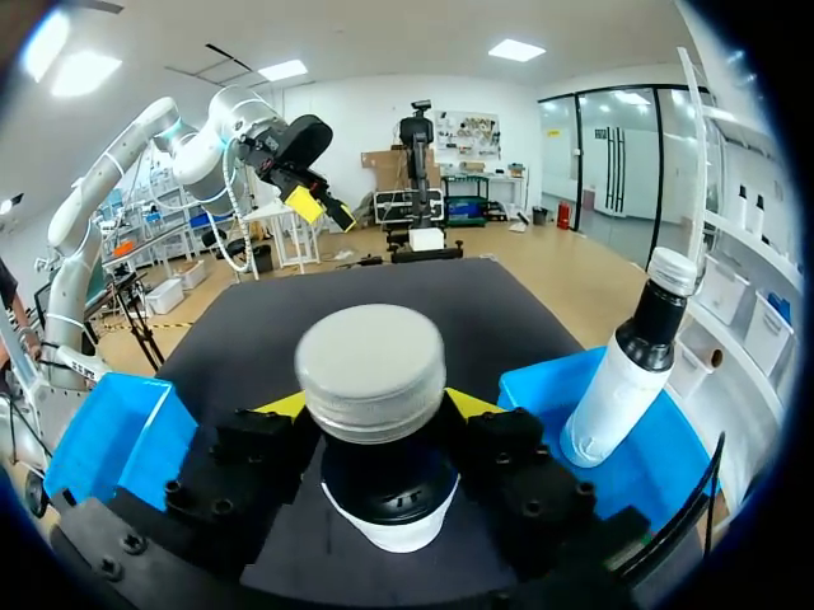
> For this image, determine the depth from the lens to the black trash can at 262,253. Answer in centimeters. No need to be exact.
The depth is 254 cm.
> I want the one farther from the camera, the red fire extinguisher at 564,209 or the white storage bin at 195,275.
The red fire extinguisher, by depth.
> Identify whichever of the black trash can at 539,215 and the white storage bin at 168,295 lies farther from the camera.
That's the black trash can.
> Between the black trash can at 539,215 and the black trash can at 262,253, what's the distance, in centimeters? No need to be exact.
About 397 cm, straight-line.
